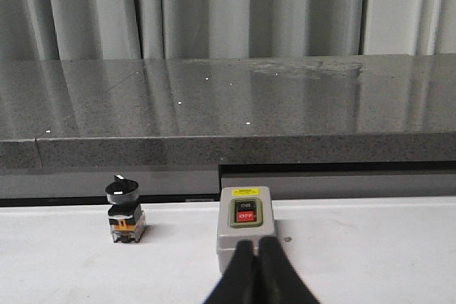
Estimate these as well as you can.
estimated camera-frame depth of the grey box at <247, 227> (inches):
15.4
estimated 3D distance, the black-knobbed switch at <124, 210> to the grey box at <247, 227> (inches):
5.6
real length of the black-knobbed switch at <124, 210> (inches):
3.0
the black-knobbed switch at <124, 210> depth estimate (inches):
17.1
